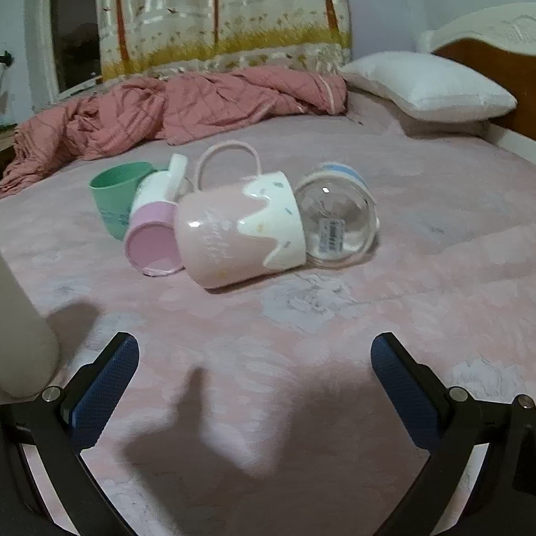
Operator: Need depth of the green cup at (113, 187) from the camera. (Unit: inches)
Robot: 11.7 in.
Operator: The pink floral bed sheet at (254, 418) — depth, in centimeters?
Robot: 12.6 cm.
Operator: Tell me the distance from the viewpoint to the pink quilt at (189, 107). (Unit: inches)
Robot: 36.4 in.
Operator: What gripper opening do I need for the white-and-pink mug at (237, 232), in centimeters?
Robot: 9.2 cm.
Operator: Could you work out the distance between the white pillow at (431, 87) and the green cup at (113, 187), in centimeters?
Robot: 73.8 cm.
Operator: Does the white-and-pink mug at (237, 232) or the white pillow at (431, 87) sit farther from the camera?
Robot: The white pillow.
